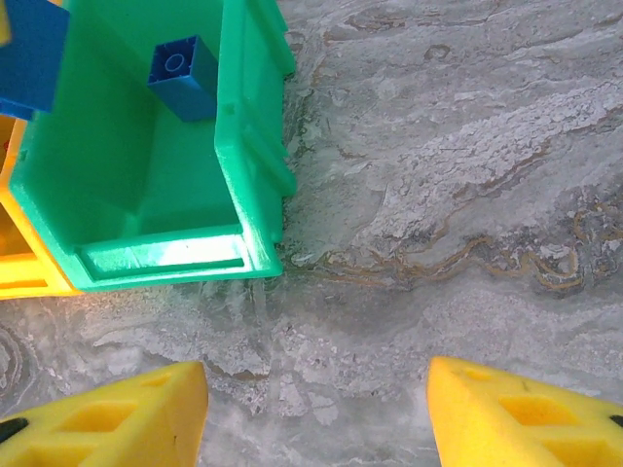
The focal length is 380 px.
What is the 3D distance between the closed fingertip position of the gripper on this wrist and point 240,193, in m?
0.09

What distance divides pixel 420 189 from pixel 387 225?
2.6 cm

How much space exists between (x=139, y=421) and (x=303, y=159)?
0.607 ft

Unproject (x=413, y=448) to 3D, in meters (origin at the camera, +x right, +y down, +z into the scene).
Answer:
(0.043, 0.093, 0.163)

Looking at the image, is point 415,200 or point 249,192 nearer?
point 249,192

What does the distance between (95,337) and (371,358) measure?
173mm

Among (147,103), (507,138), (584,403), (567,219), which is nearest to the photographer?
(584,403)

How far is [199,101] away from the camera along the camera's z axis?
240mm

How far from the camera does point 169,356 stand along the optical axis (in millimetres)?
215

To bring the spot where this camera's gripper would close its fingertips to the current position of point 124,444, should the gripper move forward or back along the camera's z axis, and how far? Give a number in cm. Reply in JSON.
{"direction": "back", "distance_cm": 3.6}

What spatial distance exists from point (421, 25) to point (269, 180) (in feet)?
0.47

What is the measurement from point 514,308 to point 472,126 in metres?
0.10

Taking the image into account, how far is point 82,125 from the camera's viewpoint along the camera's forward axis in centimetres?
21.2

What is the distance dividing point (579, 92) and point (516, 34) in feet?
0.17

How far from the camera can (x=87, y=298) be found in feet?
0.81

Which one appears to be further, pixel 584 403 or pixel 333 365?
pixel 333 365

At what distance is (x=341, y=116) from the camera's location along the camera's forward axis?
0.757 ft

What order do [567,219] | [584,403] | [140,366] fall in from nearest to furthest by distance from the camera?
[584,403]
[567,219]
[140,366]

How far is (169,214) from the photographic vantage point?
0.799 ft

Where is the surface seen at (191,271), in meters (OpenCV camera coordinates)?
(-0.060, 0.019, 0.187)

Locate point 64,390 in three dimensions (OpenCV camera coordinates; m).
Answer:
(-0.152, 0.096, 0.231)

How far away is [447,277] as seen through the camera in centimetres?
18.2

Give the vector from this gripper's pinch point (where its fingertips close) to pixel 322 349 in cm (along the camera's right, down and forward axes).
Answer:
(0.4, 2.2, 9.6)

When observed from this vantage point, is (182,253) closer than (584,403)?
No

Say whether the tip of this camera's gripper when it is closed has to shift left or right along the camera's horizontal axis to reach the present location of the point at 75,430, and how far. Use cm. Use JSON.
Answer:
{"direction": "left", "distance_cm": 4.3}

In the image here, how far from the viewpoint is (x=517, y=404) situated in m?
0.07

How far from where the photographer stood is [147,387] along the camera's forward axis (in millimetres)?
76
